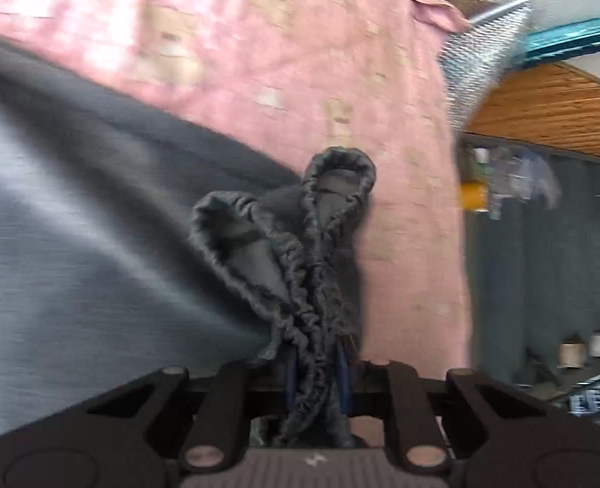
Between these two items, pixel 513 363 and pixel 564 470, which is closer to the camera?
pixel 564 470

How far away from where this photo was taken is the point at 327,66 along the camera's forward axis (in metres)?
0.32

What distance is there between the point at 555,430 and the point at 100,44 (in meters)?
0.23

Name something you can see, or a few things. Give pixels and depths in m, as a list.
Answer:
- quilt [224,20]: 0.221 m
- garment [64,230]: 0.130 m

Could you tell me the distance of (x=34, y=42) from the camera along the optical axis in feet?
0.40

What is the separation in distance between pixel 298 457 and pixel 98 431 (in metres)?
0.04

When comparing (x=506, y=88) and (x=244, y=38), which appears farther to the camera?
(x=506, y=88)

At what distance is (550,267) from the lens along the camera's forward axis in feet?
4.71

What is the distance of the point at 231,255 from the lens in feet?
0.50

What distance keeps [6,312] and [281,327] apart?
10.9cm

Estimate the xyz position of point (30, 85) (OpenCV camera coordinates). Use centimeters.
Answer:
(-11.6, -6.9, 11.9)

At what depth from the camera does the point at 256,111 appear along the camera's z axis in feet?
0.79

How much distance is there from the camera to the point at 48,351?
120 millimetres

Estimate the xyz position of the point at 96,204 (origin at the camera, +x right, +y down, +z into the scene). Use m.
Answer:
(-0.086, -0.017, 0.141)

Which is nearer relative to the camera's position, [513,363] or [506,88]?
[506,88]

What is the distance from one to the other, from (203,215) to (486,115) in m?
1.34

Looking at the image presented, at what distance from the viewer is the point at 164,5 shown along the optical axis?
0.18 meters

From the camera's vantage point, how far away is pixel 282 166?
0.764 feet
